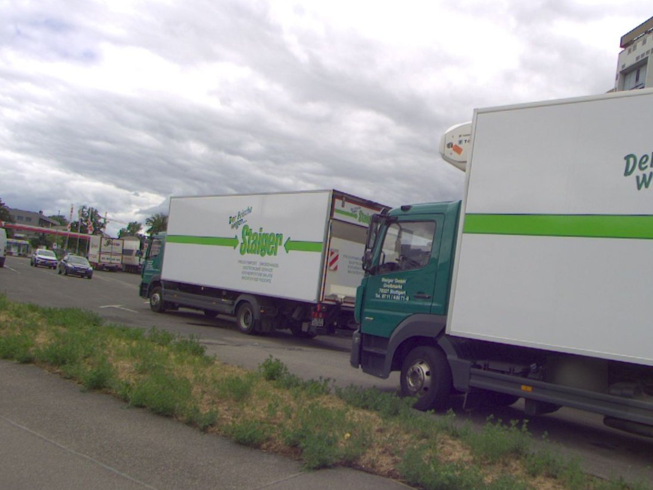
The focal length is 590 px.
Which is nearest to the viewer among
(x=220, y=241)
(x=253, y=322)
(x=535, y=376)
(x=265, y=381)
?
(x=535, y=376)

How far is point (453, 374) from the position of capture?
713 cm

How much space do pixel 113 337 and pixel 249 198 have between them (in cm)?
712

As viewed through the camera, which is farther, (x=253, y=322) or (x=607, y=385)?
(x=253, y=322)

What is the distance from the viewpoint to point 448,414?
7.00 meters

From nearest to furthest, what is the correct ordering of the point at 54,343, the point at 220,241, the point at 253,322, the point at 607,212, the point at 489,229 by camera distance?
the point at 607,212 < the point at 489,229 < the point at 54,343 < the point at 253,322 < the point at 220,241

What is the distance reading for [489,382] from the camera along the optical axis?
21.1ft

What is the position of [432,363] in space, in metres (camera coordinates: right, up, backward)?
(1.29, -1.38, -7.02)

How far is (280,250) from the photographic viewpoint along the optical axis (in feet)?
50.2

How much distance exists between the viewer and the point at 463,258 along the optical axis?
6810mm

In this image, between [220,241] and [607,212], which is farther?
[220,241]

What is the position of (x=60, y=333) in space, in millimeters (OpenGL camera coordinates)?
(-3836, -1264, -9053)

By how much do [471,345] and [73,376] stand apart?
4.64 metres

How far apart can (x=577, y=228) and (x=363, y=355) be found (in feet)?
11.1

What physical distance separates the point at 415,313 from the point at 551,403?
6.69ft

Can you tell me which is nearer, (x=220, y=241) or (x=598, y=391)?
(x=598, y=391)

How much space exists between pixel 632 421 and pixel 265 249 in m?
11.5

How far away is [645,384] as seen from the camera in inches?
221

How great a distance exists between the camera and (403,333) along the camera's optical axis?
7.45m

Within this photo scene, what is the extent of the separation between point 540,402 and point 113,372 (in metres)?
4.59

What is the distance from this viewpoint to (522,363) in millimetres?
6915

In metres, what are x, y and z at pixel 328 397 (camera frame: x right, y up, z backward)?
(0.02, -1.68, -6.66)

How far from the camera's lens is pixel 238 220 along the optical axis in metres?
16.9
